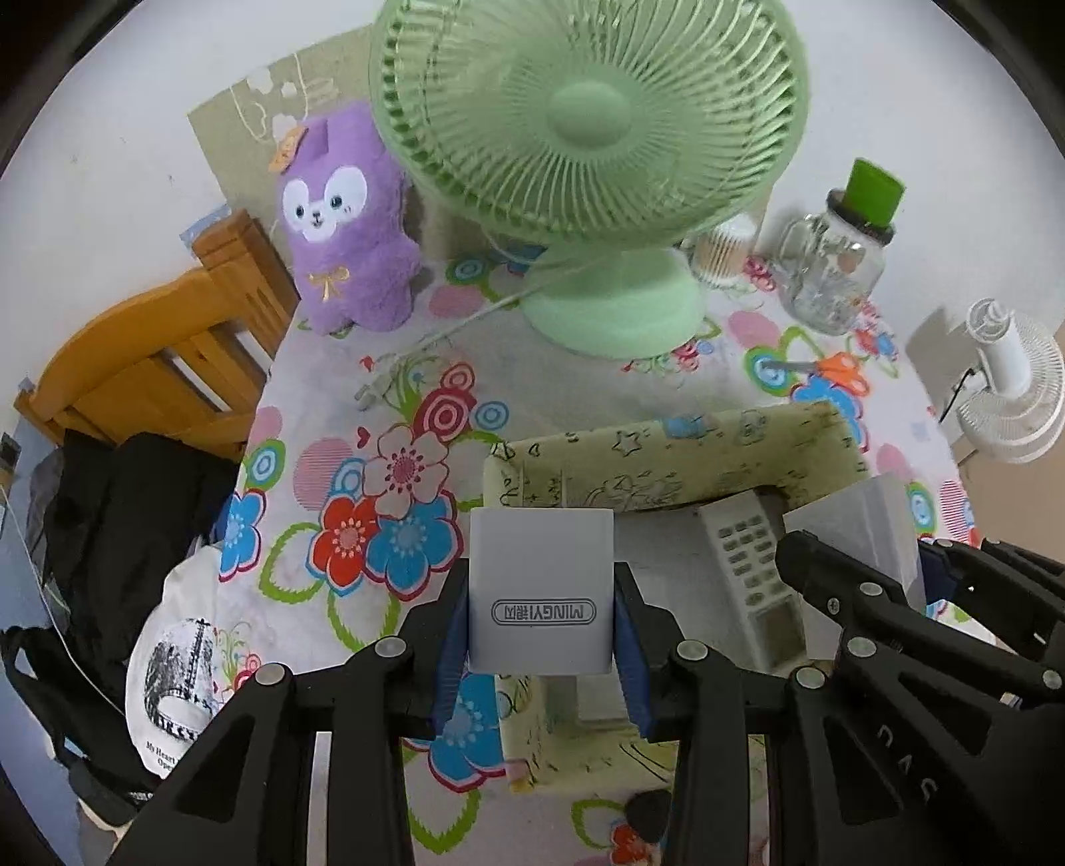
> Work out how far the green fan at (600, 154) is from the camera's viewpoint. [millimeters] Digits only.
141
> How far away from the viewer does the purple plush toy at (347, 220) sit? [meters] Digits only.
0.267
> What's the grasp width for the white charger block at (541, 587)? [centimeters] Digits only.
3.7
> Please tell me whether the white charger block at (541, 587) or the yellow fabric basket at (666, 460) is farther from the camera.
yellow fabric basket
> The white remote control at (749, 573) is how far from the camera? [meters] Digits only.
0.211
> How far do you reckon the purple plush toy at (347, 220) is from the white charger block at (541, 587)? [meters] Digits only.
0.326
